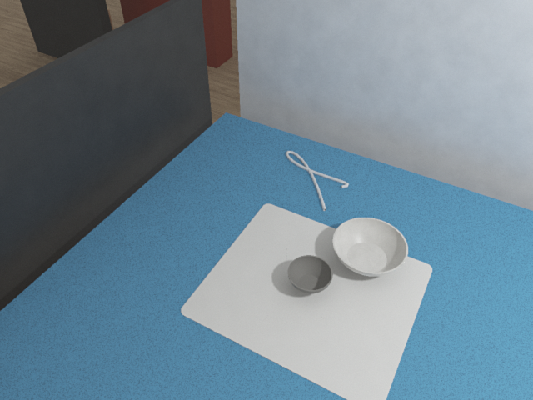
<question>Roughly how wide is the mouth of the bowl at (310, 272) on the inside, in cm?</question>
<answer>7.7</answer>
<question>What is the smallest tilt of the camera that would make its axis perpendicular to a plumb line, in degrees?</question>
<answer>43</answer>
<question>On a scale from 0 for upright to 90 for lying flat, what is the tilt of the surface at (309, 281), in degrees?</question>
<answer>90</answer>
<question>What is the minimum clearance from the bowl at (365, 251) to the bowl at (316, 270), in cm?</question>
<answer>2.3</answer>
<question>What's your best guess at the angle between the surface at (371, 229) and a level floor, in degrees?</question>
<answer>52</answer>
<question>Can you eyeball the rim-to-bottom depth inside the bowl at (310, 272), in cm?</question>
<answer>3.0</answer>
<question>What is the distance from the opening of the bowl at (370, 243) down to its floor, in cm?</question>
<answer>3.9</answer>
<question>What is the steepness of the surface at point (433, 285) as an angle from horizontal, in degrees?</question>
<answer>0</answer>
